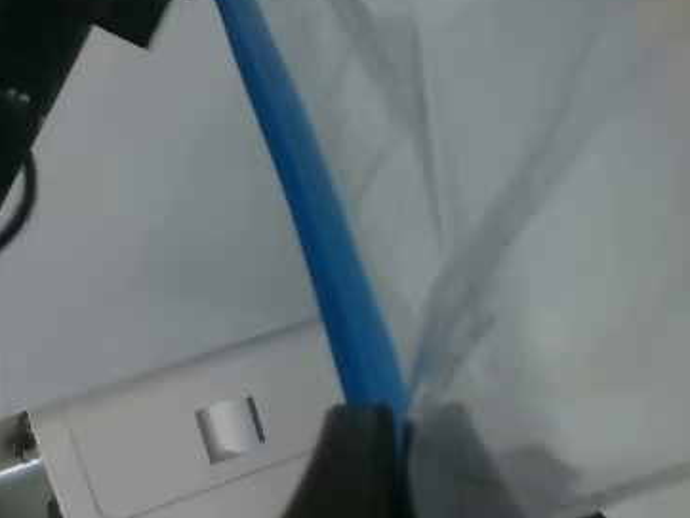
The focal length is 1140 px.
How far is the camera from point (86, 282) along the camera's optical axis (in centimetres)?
79.8

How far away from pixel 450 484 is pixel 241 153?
69.9 centimetres

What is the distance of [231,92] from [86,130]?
0.324 feet

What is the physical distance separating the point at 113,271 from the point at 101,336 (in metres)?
0.050

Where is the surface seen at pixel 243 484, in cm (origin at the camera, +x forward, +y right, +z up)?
(126.4, -11.0, -24.4)

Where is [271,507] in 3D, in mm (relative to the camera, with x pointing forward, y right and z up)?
(1283, -80, -272)

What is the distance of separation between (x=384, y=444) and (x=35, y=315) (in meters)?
0.726

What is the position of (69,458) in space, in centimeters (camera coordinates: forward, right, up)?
(120.8, -28.4, -20.4)

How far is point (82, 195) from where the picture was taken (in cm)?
77.5

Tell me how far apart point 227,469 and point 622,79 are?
38.93 inches

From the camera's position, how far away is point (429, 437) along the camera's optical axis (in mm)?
107

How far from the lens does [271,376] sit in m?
1.221

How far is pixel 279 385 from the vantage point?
1227 mm

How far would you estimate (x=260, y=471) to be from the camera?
1.262 metres

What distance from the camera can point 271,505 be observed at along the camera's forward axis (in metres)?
1.283

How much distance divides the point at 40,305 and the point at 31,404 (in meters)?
0.076

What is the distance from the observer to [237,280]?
0.821m

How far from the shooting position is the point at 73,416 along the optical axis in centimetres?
119.1
